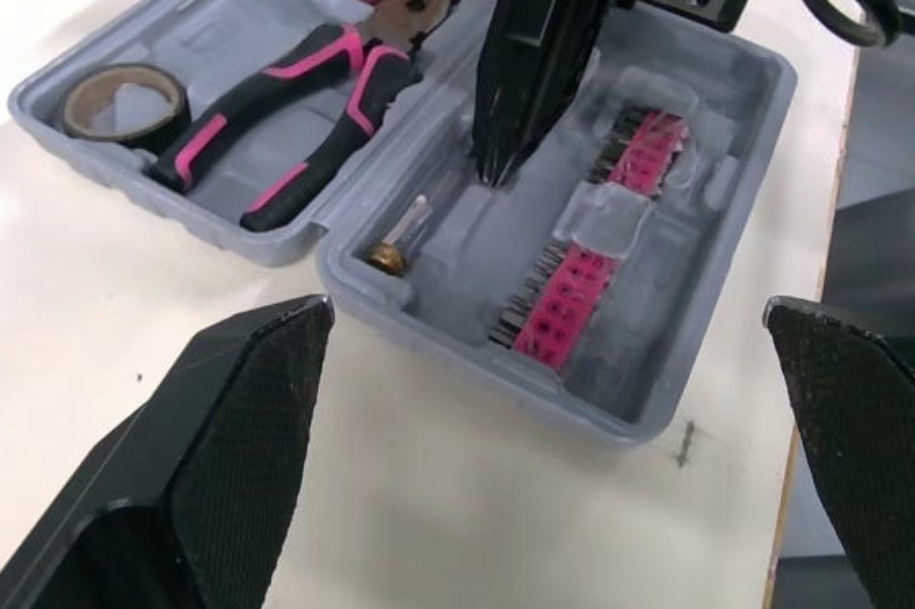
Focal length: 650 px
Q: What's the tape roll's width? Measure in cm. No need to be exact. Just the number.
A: 5
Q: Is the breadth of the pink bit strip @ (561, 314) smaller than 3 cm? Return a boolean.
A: True
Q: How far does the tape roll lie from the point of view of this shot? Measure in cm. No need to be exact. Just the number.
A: 24
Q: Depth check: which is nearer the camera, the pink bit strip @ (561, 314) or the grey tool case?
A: pink bit strip
